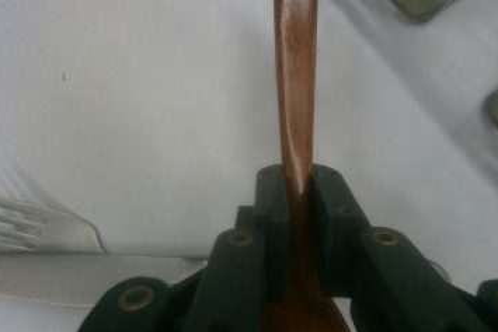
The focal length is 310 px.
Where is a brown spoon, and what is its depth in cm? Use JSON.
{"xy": [307, 315], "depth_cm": 8.5}
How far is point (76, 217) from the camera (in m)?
0.14
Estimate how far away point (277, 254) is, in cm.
7.4
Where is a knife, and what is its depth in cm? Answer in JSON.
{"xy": [54, 279], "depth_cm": 12.5}
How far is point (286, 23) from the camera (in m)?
0.09
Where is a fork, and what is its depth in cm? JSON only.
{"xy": [58, 234], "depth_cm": 13.3}
